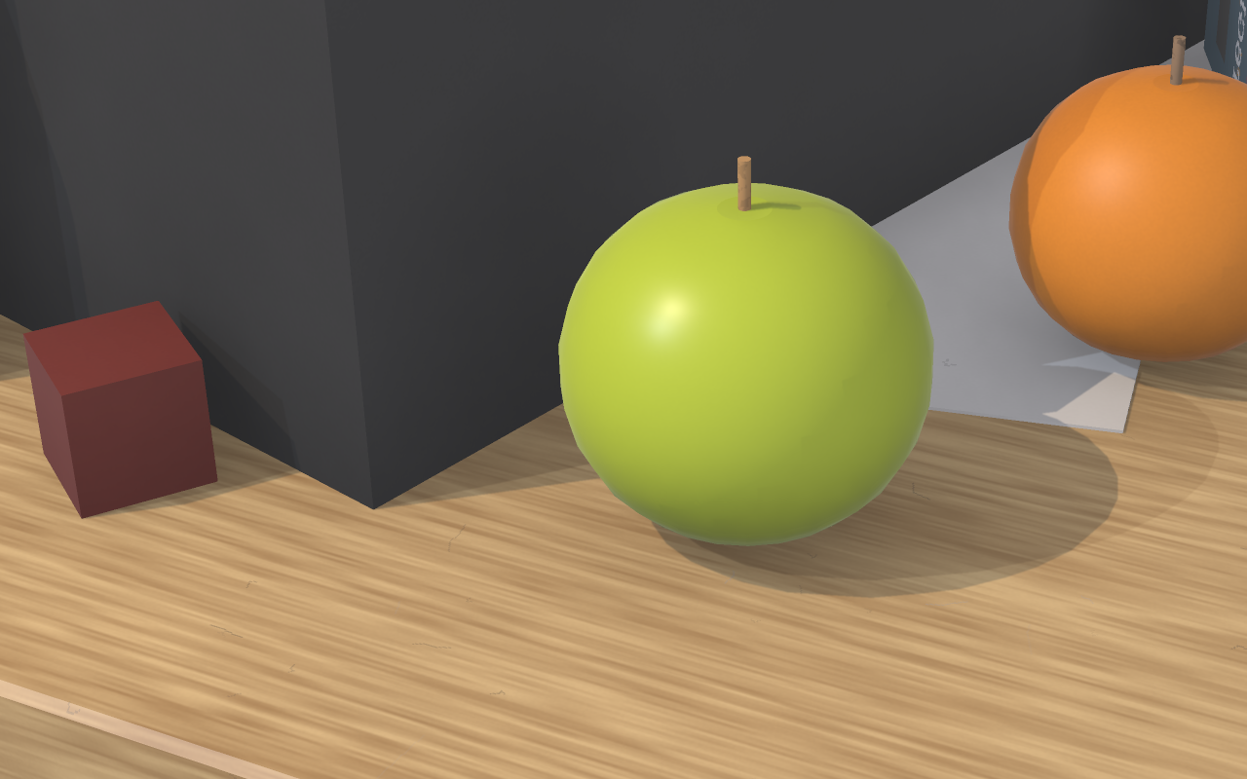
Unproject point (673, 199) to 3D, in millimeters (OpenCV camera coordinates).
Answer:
(10, -37, 485)

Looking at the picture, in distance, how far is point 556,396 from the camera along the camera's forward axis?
0.542 metres

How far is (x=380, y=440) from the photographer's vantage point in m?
0.505

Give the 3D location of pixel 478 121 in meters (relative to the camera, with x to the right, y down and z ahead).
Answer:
(-0.028, -0.053, 0.496)

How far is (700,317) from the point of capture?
45.7cm

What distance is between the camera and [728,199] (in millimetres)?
477

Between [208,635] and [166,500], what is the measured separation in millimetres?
50

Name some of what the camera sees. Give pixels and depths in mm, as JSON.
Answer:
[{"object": "cube", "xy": [121, 408], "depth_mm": 503}]

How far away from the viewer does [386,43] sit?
1.542 ft

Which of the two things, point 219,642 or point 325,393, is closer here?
point 219,642

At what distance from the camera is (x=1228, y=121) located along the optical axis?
519mm

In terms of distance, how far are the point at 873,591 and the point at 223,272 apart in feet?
0.483

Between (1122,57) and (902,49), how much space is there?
10.3cm

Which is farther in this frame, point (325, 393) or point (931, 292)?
point (931, 292)

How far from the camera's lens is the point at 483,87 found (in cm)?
49.4

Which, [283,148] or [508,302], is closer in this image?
[283,148]

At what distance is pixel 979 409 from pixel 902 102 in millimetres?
100

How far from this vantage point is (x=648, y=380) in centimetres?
45.9
